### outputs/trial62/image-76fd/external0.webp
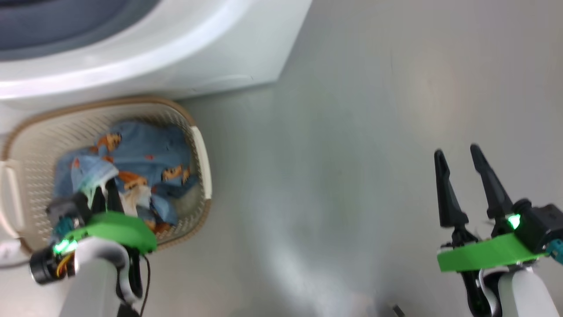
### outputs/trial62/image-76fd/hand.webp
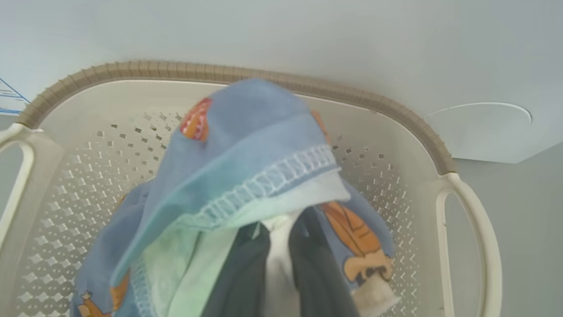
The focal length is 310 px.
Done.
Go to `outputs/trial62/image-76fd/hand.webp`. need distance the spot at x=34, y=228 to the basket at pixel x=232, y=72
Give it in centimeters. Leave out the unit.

16.7

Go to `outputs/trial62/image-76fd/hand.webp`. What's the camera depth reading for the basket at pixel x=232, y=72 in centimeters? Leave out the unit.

20.5

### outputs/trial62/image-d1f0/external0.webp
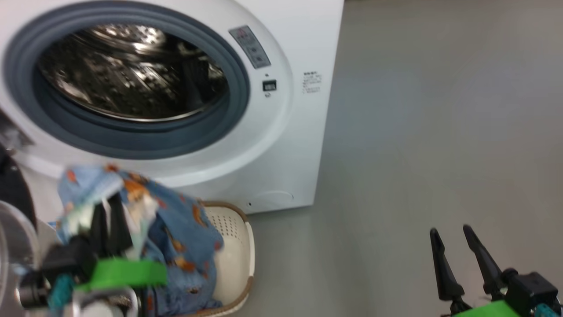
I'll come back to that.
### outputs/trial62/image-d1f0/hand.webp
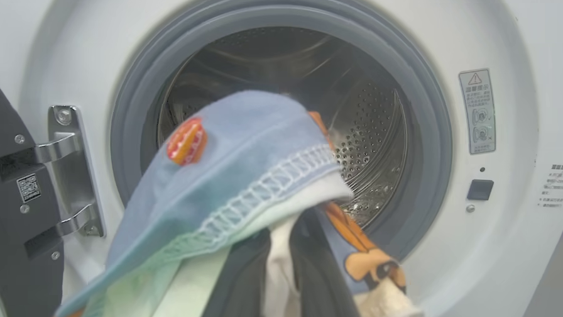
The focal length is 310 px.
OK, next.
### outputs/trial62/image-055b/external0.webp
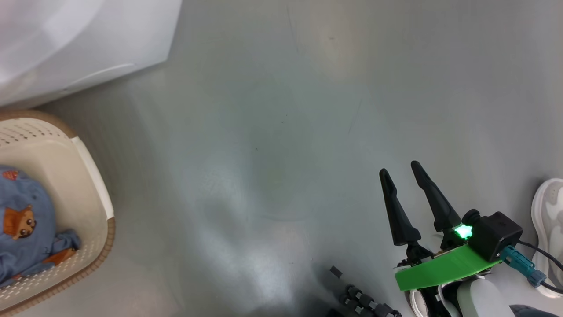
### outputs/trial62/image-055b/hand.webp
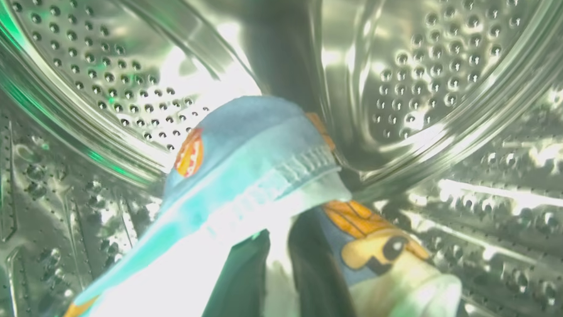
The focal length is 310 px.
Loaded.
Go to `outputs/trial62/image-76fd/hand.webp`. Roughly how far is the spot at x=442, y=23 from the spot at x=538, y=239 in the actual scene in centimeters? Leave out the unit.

28.4

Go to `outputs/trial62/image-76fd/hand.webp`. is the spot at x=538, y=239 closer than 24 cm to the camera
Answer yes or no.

no

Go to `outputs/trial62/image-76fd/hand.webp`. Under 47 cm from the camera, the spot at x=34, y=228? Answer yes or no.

yes

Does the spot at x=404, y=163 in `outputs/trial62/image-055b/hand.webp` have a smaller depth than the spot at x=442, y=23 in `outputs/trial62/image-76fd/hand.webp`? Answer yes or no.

no

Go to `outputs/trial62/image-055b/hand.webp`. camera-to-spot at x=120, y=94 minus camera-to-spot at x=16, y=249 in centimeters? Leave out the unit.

7.4

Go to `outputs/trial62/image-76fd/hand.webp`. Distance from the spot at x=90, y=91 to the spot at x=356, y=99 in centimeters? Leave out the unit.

18.0

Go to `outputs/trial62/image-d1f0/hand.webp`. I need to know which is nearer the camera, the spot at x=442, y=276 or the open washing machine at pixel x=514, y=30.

open washing machine at pixel x=514, y=30

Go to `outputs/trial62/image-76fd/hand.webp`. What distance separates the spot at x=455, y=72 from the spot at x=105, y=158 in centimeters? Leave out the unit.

26.7

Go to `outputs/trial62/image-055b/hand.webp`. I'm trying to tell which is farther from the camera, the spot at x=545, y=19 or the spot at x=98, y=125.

spot at x=98, y=125

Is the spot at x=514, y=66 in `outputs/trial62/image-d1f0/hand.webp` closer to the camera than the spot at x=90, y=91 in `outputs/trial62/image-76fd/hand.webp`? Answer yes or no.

no

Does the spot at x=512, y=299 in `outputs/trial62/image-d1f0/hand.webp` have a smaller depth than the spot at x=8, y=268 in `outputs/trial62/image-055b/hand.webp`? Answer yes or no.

no

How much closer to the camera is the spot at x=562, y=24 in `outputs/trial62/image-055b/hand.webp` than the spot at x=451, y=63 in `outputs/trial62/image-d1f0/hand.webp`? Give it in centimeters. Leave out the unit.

4.9

